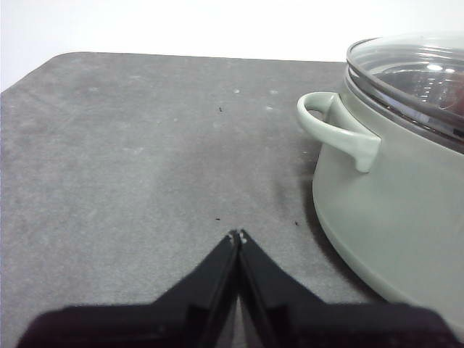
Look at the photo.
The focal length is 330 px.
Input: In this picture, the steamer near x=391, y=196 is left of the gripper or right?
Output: right
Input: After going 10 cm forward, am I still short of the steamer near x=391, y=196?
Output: no
